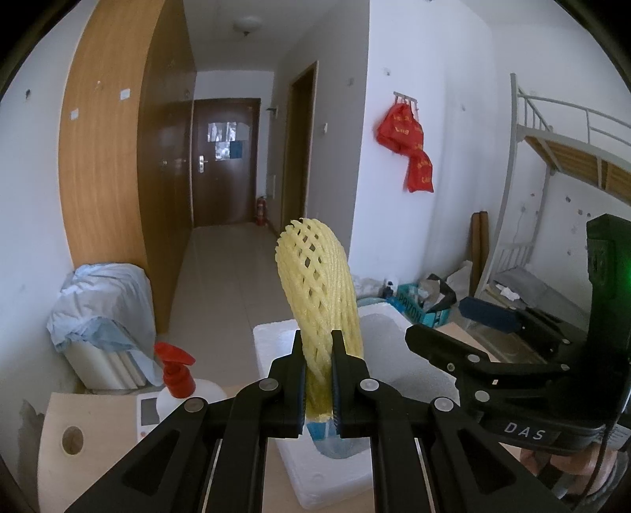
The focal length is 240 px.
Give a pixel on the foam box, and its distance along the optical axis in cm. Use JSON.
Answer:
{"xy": [272, 339], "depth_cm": 23.8}

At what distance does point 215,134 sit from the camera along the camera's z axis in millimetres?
2936

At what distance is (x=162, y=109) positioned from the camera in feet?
3.965

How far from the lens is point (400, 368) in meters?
0.244

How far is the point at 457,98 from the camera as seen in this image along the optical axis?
1302mm

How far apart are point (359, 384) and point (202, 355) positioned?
150.2 cm

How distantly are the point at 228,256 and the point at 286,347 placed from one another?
8.317ft

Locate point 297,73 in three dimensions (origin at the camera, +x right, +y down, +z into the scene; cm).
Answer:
(-20.5, -216.9, 194.7)

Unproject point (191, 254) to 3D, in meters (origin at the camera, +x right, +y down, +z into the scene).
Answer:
(-1.467, -0.234, 2.558)

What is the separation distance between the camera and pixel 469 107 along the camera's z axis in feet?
4.501

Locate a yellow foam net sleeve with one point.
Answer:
(318,284)

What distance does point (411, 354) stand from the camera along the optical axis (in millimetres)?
243

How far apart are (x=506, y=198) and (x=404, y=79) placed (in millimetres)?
982

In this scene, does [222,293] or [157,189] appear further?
[222,293]

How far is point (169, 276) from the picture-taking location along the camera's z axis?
5.657 feet

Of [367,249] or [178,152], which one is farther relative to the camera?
[178,152]

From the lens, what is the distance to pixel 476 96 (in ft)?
4.393

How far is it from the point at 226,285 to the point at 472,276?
7.718 feet

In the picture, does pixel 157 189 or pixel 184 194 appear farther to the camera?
pixel 184 194

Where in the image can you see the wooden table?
(55, 418)
